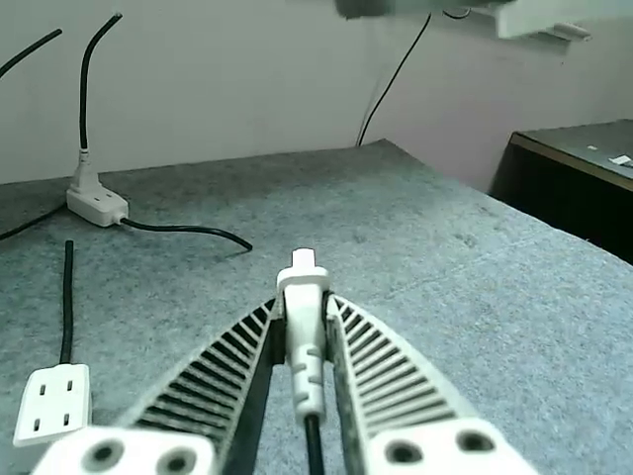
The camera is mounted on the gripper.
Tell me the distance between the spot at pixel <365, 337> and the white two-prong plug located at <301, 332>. approx. 2.4 cm
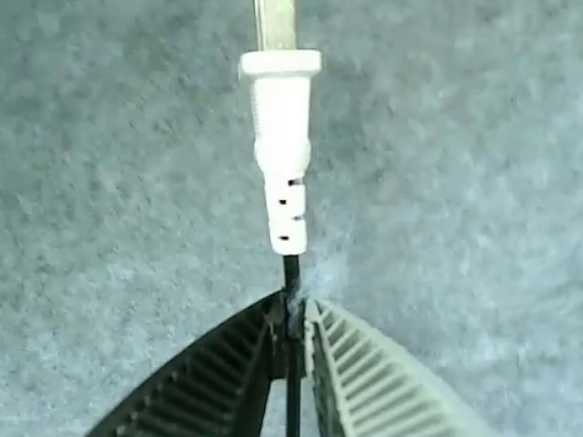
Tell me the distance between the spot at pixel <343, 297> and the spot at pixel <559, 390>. approx. 6.5 cm
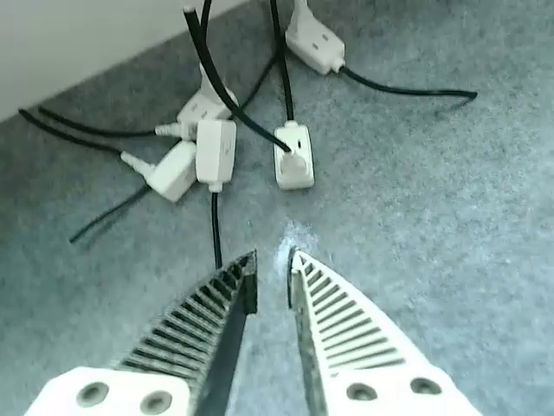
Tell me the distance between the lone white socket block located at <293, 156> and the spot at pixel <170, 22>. approx. 18.8 cm
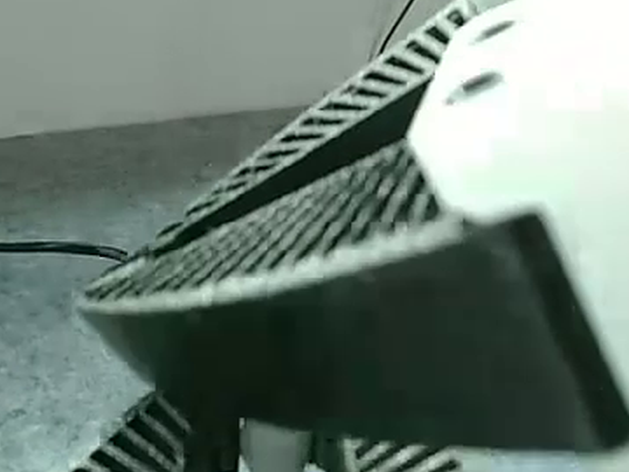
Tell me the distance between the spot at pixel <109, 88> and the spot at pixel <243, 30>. approx. 12.0 cm
